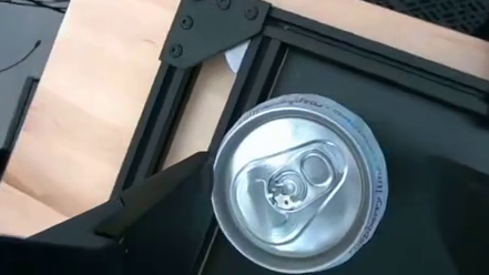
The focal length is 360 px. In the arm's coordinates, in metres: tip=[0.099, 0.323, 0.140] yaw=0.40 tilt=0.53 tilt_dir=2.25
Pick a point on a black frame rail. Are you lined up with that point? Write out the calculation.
Black frame rail: pixel (262, 30)
Where the gripper would land: (321, 172)
Offset right in the picture ≈ -0.044 m
Offset up in the picture ≈ 0.089 m
Picture right, in the arm's axes = (cos(yaw), sin(yaw)) = (cos(0.40), sin(0.40)) = (0.921, 0.389)
Picture up, in the arm's axes = (-sin(yaw), cos(yaw)) = (-0.389, 0.921)
Move = offset right × picture right + offset up × picture up = -0.044 × (0.921, 0.389) + 0.089 × (-0.389, 0.921) = (-0.075, 0.065) m
Goal = tip + move = (0.099, 0.323) + (-0.075, 0.065) = (0.024, 0.388) m
Distance to move = √((-0.075)² + 0.065²) = 0.099 m
Lined up (within 0.02 m)? 0.099 ≥ 0.02, so no
